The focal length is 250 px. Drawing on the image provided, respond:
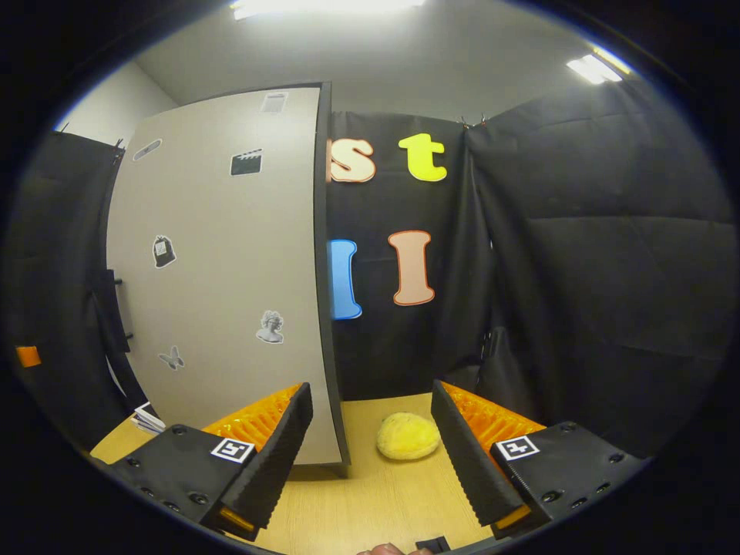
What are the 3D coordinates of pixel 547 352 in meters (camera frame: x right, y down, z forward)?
(0.566, 0.268, 0.606)

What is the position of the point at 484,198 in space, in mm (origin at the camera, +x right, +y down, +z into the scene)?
(508, -402, 968)

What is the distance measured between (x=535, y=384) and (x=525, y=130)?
42.33 inches

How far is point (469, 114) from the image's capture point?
1.08 m

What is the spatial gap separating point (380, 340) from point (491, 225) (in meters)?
0.71

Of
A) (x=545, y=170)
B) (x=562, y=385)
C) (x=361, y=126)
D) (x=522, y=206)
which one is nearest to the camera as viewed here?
(x=562, y=385)

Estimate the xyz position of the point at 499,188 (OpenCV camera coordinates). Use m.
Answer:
(0.533, -0.419, 0.859)

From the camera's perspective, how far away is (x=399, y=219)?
0.99m

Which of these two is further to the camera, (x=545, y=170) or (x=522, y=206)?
(x=522, y=206)

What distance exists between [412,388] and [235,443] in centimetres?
106.7

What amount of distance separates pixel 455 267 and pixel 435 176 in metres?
0.48

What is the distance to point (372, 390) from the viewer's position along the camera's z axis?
0.95m

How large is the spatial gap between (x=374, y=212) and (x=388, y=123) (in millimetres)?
556

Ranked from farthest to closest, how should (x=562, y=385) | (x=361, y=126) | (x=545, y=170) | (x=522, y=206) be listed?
(x=361, y=126), (x=522, y=206), (x=545, y=170), (x=562, y=385)

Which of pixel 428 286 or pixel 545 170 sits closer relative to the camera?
pixel 545 170

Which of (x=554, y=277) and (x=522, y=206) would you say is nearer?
(x=554, y=277)

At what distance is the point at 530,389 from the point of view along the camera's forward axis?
63.5cm

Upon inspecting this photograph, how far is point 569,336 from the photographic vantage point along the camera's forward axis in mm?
534

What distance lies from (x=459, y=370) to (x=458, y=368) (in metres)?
0.02

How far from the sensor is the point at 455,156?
1055 millimetres

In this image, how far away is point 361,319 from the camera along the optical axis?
3.112ft

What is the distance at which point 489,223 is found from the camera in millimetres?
952

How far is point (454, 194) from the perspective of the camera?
103.9 centimetres
